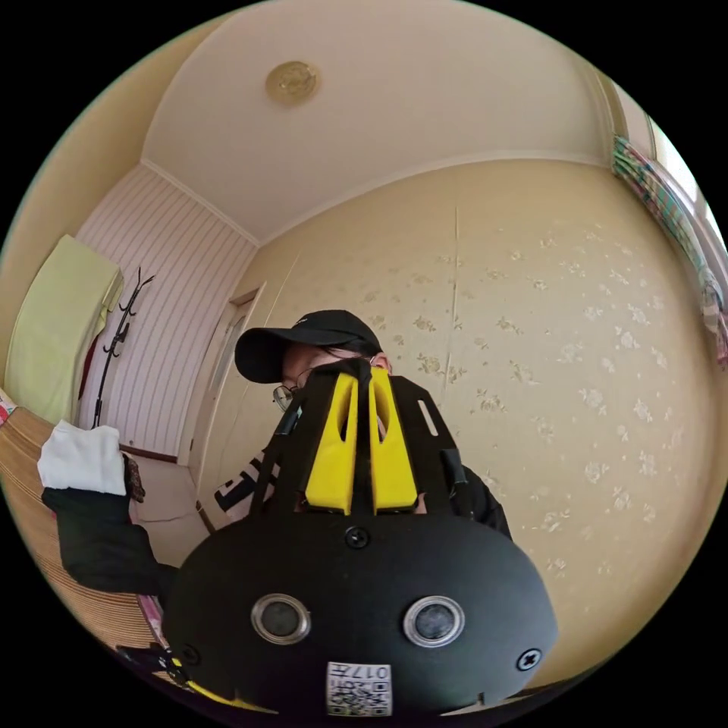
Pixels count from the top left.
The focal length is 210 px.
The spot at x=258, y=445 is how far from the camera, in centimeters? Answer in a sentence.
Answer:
Relative to the camera, the spot at x=258, y=445 sits at a depth of 111.6 centimeters.
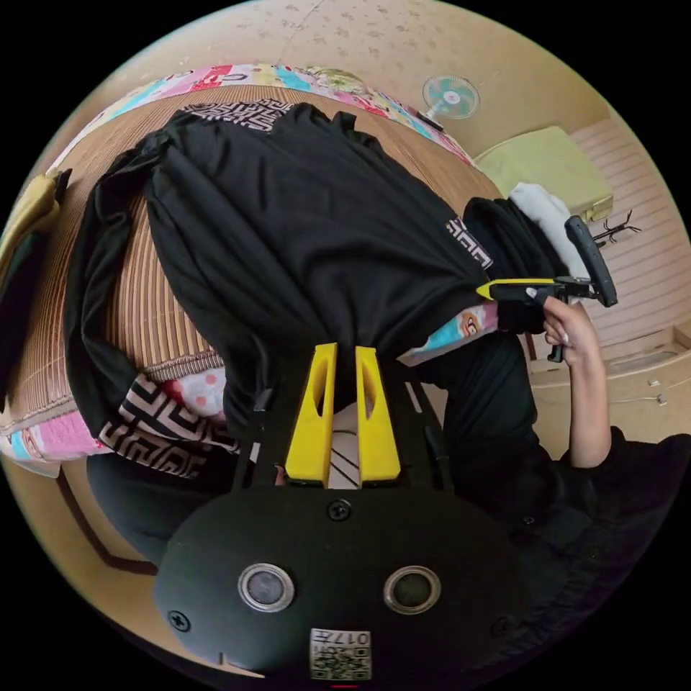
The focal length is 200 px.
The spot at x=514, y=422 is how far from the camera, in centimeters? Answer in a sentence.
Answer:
Relative to the camera, the spot at x=514, y=422 sits at a depth of 38.0 centimeters.
